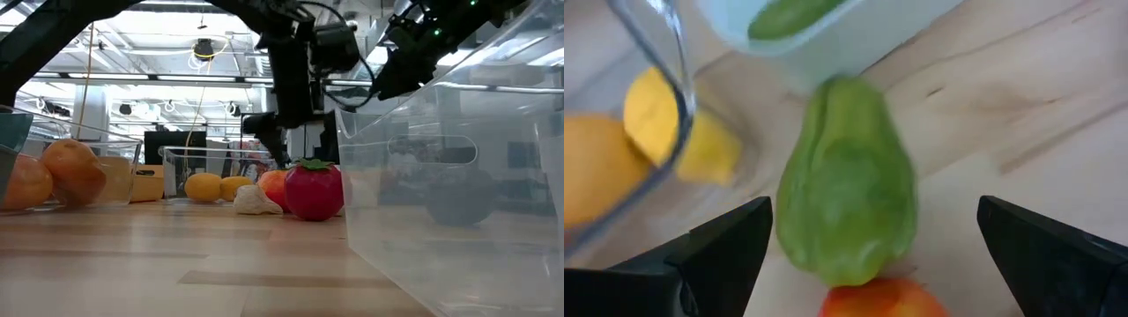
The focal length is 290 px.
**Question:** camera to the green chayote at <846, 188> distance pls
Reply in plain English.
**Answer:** Roughly 11.9 cm.

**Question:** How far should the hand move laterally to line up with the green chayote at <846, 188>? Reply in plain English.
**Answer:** I'd say 1.1 cm left.

